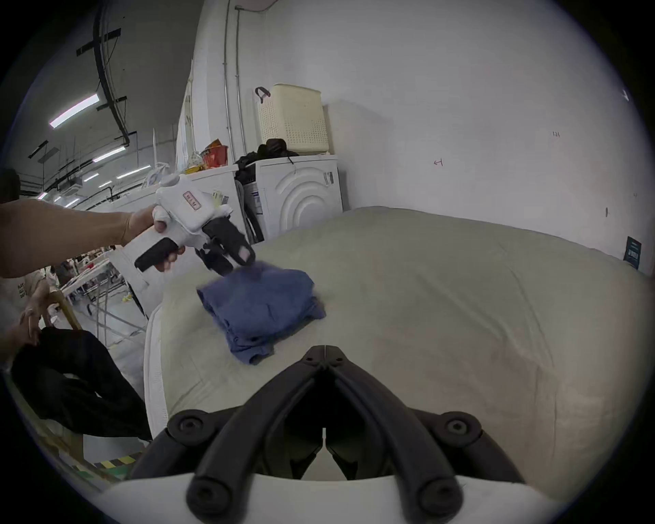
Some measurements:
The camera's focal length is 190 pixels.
camera depth of the spot at (461, 186) (cm) = 75
the spot at (204, 139) distance from viewpoint (cm) = 132
viewer distance to the spot at (334, 257) (cm) = 49
the spot at (351, 249) distance from lens (cm) = 53
camera range to the spot at (408, 261) (cm) = 41
the spot at (235, 123) observed depth (cm) = 131
measured distance the spot at (204, 139) to the spot at (461, 186) (cm) = 203
